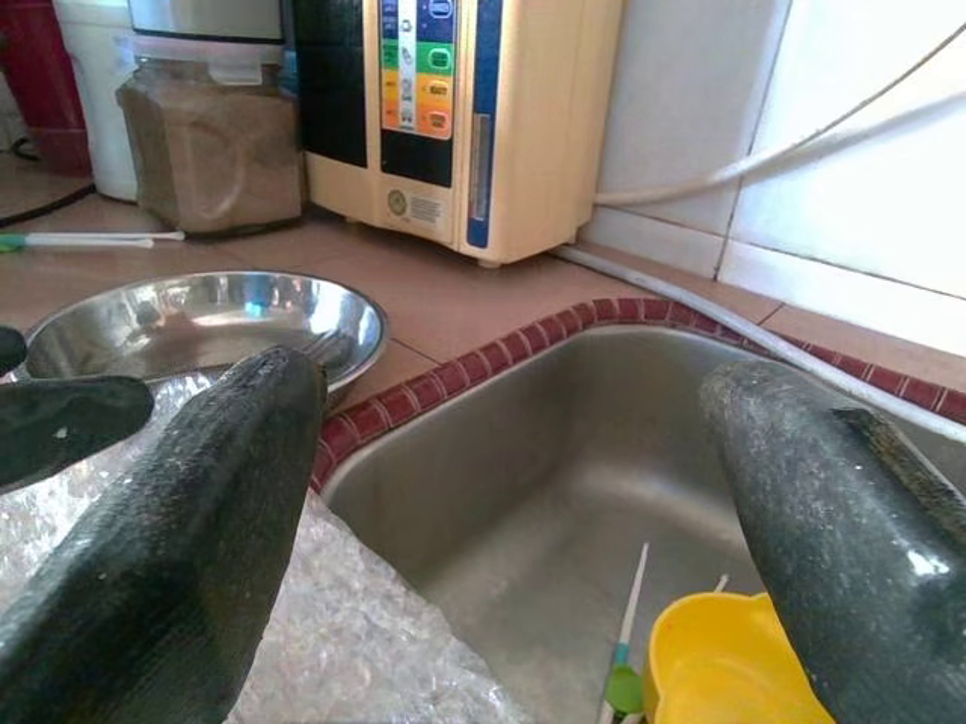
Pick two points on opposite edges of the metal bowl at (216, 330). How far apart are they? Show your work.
True size ≈ 16.1 cm
Opposite edges: (49, 317), (384, 344)
Size in the image = √((384 − 49)² + (344 − 317)²) = 336 px
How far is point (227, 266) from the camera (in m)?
0.445
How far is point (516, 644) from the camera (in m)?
0.362
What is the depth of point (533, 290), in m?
0.442
